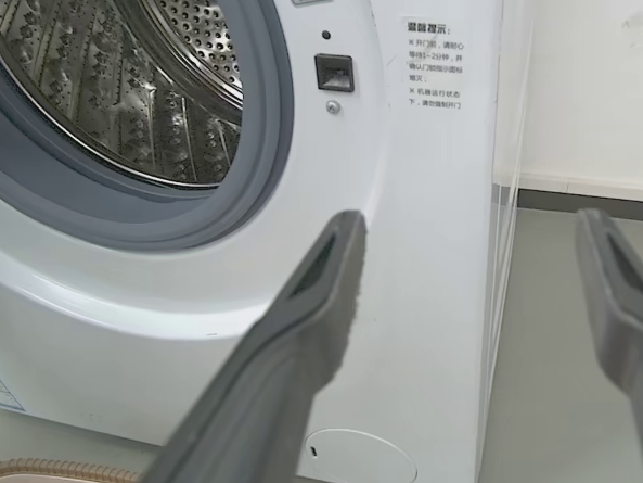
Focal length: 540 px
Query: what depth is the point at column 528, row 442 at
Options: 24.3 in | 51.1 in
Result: 24.3 in
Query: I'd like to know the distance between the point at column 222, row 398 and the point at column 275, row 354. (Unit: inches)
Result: 0.4 in
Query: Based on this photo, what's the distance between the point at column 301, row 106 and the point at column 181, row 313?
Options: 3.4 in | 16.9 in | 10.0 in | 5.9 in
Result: 10.0 in
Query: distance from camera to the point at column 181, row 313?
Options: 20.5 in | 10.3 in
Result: 20.5 in
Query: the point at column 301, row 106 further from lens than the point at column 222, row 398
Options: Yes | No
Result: Yes
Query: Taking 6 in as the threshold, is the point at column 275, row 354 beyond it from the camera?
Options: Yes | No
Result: No
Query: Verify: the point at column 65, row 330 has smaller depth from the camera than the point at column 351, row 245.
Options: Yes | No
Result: No
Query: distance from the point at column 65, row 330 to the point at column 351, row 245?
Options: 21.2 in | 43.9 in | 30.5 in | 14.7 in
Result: 21.2 in
